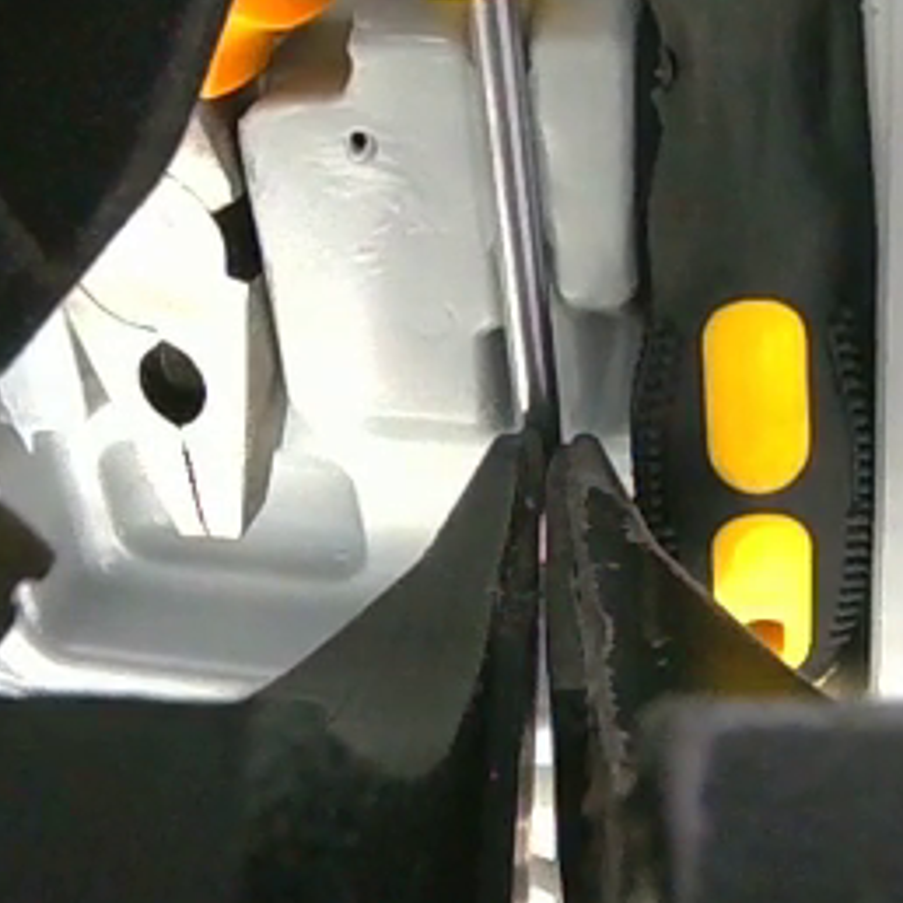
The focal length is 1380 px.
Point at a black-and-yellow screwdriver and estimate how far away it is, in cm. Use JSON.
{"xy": [750, 397], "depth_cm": 12.7}
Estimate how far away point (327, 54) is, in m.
0.134
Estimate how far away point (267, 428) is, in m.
0.160
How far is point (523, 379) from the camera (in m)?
0.142
